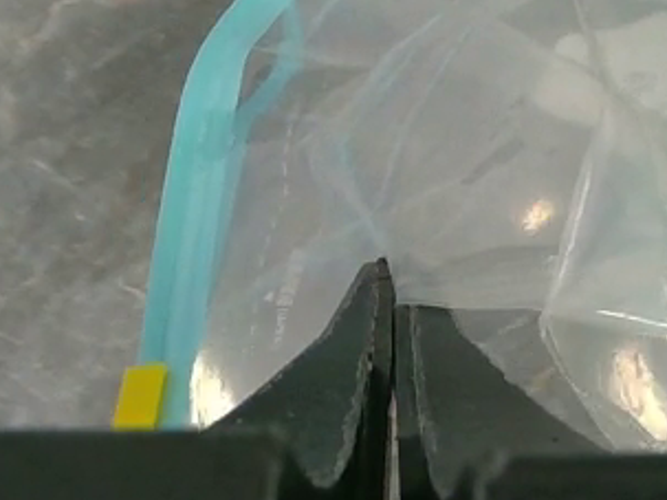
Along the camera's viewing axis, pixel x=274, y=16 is 40.3 cm out.
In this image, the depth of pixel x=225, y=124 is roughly 40.3 cm.
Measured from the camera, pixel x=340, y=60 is 40.4 cm away.
